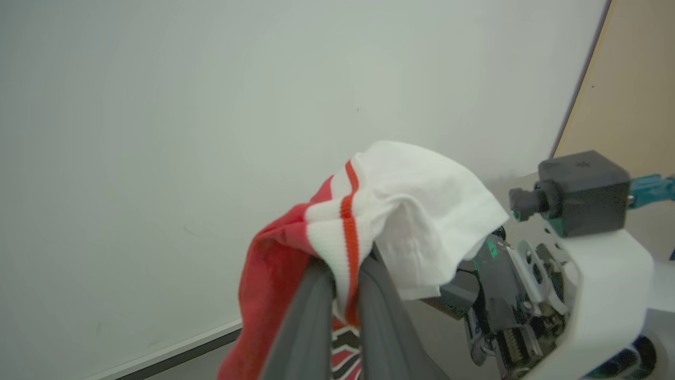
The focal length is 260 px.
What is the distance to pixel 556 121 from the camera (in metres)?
1.242

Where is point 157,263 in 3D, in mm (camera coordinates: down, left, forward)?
(125, 367, 510)

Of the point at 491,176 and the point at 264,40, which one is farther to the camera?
the point at 491,176

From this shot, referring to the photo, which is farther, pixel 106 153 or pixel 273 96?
pixel 273 96

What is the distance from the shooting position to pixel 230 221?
0.562 meters

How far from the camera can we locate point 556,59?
3.247 feet

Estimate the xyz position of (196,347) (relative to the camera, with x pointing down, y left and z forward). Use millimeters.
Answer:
(375, 367, 647)

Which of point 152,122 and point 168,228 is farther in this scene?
point 168,228

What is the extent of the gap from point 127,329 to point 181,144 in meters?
0.419

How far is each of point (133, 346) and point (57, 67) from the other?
0.559 m

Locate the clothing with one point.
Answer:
(422,211)

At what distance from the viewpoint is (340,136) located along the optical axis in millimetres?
632

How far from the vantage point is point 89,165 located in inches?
15.39

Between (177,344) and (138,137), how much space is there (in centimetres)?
50.2

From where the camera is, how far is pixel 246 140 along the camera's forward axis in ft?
1.683

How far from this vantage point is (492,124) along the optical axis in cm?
96.9

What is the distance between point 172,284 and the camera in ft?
1.786

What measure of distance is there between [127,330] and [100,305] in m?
0.089
